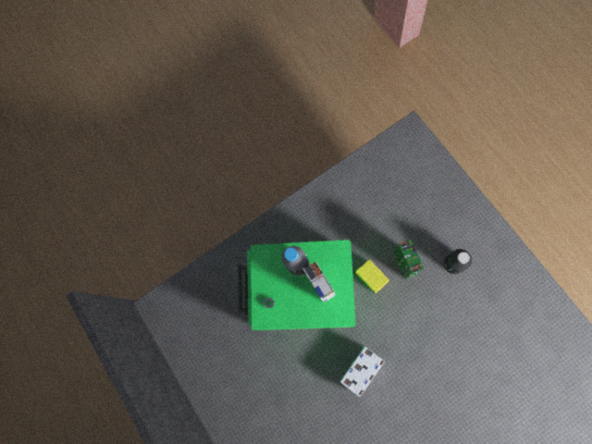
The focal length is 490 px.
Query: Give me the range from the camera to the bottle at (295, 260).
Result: 3.9 feet
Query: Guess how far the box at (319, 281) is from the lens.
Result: 3.8 feet
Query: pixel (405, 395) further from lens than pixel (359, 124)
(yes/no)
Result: no
